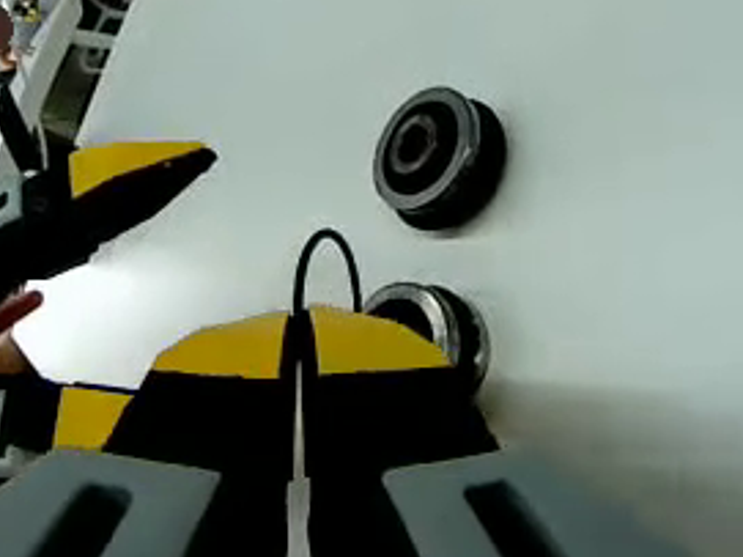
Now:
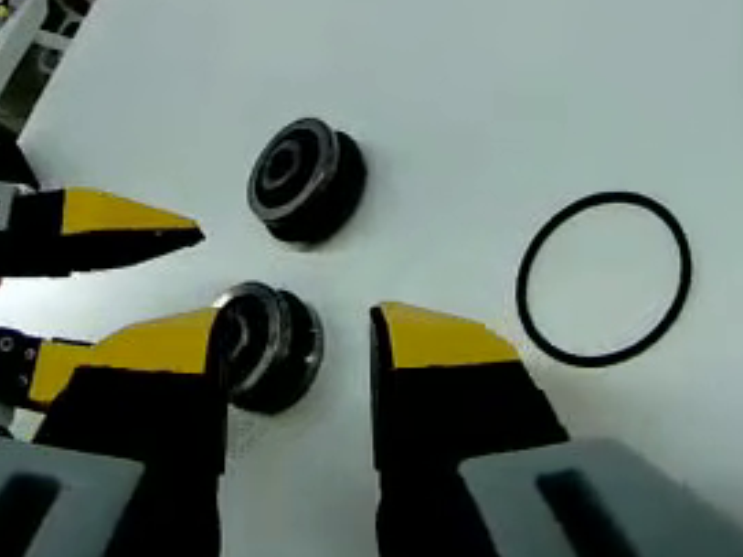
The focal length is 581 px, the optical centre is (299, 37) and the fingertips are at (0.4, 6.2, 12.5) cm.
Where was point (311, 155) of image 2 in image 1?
[448, 130]
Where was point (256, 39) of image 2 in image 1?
[338, 8]
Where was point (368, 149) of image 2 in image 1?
[505, 114]
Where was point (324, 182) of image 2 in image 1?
[471, 159]
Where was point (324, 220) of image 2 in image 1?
[469, 201]
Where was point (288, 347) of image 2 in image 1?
[458, 349]
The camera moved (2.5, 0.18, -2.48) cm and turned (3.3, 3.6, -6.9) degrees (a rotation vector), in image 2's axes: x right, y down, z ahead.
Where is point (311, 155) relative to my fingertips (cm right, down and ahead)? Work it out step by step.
Match in image 1: (448, 130)
Lens distortion: small
Corrected for the turn = (448, 130) rotated by (-3.3, -3.6, 6.9) degrees = (397, 178)
Parallax in x = 397 − 311 = 86 px
Pixels from centre = 397 − 299 = 98 px
Depth = (focal length × move right − pixels from centre × move ahead) / parallax = (581 × 2.5 − 98 × (-2.48)) / 86 = (1452.5 − (-243.04)) / 86 = 1695.54 / 86 = 19.7 cm
Right of the camera = (x − centre x) × depth / focal length = (311 − 299) × 19.7 / 581 = 0.4 cm
Down from the camera = (y − centre y) × depth / focal length = (155 − 37) × 19.7 / 581 = 4.0 cm
Offset = (right, down, depth) − fingertips = (0.4, 4.0, 19.7) − (0.4, 6.2, 12.5) = (0.0, -2.2, 7.2) cm
Would closing now pinch that exact spot? no
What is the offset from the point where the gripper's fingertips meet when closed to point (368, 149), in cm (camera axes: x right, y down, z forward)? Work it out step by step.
Match in image 1: (505, 114)
Lens distortion: too large to triangulate
Depth by eye ≈ 20.3 cm
Right of the camera = (x − centre x) × depth / focal length = (368 − 299) × 20.3 / 581 = 2.4 cm
Down from the camera = (y − centre y) × depth / focal length = (149 − 37) × 20.3 / 581 = 3.9 cm
Offset = (right, down, depth) − fingertips = (2.4, 3.9, 20.3) − (0.4, 6.2, 12.5) = (2.0, -2.3, 7.8) cm
Would closing now pinch that exact spot? no
